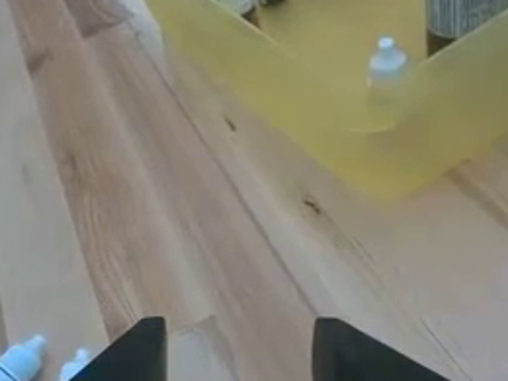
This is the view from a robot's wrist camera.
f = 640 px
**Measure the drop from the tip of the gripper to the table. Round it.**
4 inches

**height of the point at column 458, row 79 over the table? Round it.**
2 inches

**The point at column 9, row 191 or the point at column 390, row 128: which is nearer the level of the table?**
the point at column 9, row 191

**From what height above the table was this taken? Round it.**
8 inches

